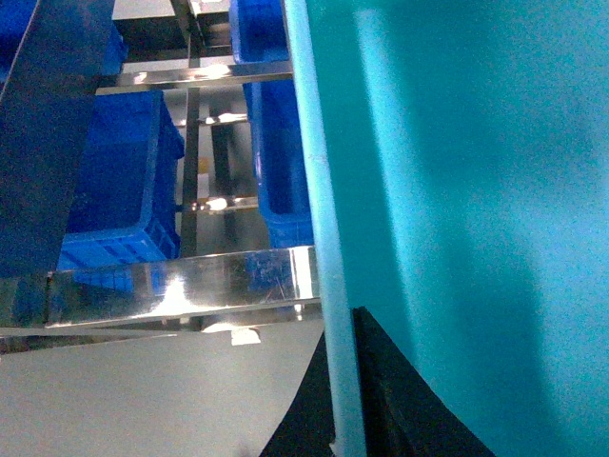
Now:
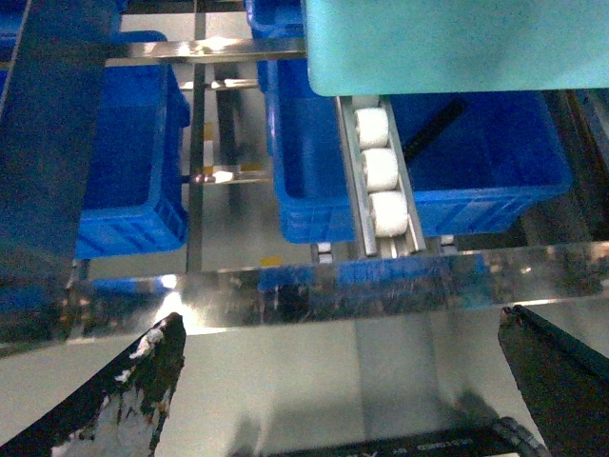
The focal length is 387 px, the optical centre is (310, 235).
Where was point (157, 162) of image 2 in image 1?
[149, 187]
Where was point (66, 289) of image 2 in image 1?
[46, 280]
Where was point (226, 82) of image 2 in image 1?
[220, 118]
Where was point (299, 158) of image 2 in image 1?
[287, 183]
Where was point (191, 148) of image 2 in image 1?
[185, 178]
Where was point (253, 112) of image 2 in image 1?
[246, 146]
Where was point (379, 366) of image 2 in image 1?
hidden
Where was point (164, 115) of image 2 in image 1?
[156, 145]
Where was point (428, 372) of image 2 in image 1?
hidden
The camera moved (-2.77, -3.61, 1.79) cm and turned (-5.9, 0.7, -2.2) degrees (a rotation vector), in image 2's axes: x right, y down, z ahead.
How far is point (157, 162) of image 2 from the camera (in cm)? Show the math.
Same point in image 1: (149, 187)
Lens distortion: small
With the camera's turn undone = (149, 187) rotated by (5.9, -0.7, 2.2) degrees = (143, 139)
Disparity in y = 139 − 162 = -23 px
Pixels from centre = 139 − 235 = -96 px
Depth = (focal length × move down − pixels from centre × move ahead) ÷ disparity = (387 × (-3.61) − (-96) × 1.79) ÷ (-23) = (-1397.07 − (-171.84)) ÷ (-23) = -1225.23 ÷ (-23) = 53.3 cm
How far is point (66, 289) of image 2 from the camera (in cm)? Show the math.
Same point in image 1: (46, 280)
Lens distortion: small
With the camera's turn undone = (46, 280) rotated by (5.9, -0.7, 2.2) degrees = (40, 230)
Disparity in y = 230 − 289 = -59 px
Pixels from centre = 230 − 235 = -5 px
Depth = (focal length × move down − pixels from centre × move ahead) ÷ disparity = (387 × (-3.61) − (-5) × 1.79) ÷ (-59) = (-1397.07 − (-8.95)) ÷ (-59) = -1388.12 ÷ (-59) = 23.5 cm
